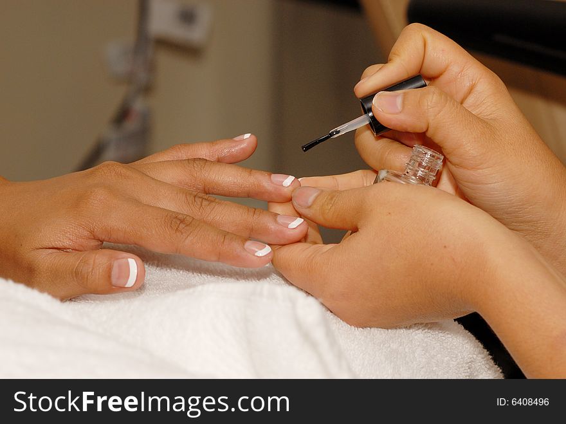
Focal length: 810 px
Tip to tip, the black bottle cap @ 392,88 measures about 0.030 m.
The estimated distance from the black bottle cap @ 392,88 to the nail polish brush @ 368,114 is 0.016 m.
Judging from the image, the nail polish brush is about 0.063 m long.
